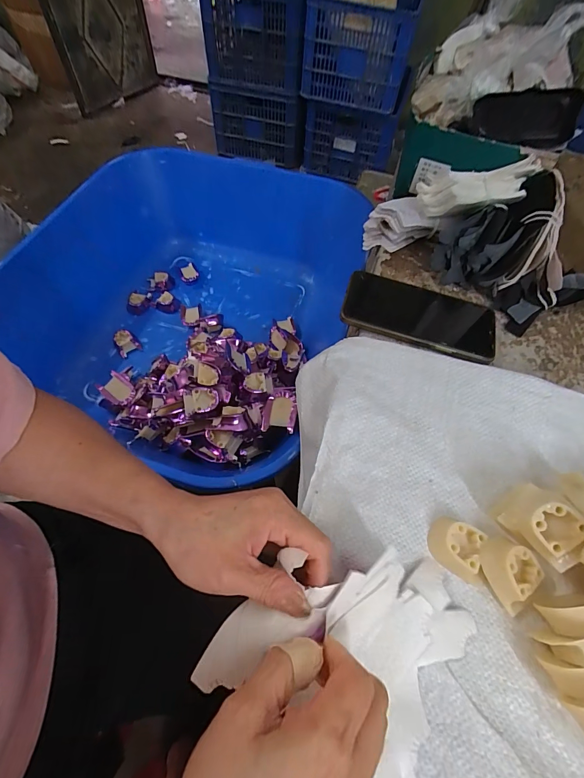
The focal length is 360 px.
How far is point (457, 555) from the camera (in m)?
0.27
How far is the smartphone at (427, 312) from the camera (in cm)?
38.8
